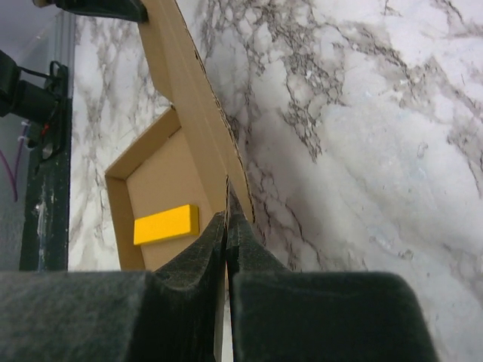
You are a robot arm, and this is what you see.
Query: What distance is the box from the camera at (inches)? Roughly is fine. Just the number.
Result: 13
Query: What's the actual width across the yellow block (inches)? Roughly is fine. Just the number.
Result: 1
